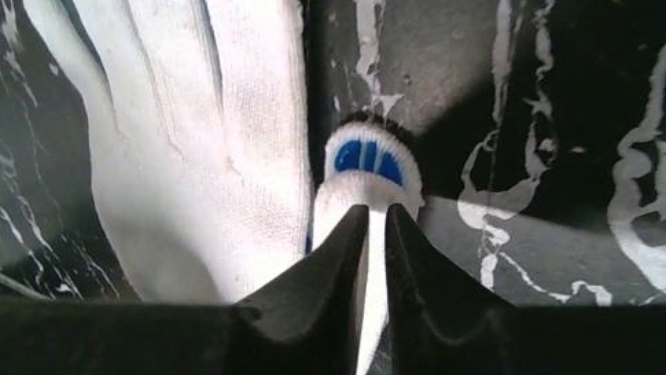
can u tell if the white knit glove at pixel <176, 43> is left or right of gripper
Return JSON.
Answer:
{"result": "left"}
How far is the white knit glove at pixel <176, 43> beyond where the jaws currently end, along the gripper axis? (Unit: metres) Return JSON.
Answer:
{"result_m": 0.043}
